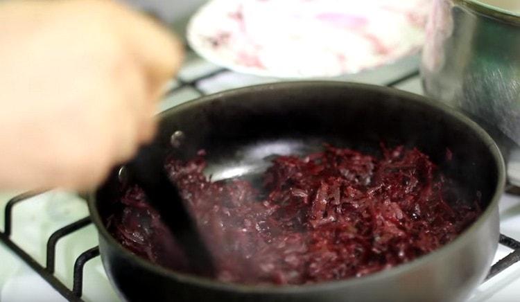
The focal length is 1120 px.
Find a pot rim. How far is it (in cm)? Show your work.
Pixel: (324, 285)
Opposite edges: (109, 243), (504, 163)
Span in pixels = sqrt((504 - 109)^2 + (243 - 163)^2) = 403 px
Physical span ≈ 24.0 cm
Distance = focal length * physical span / span in pixels = 1120 * 24.0 / 403 = 66.7 cm
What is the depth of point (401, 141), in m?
0.86
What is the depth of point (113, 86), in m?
0.64
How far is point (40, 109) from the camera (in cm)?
62.7
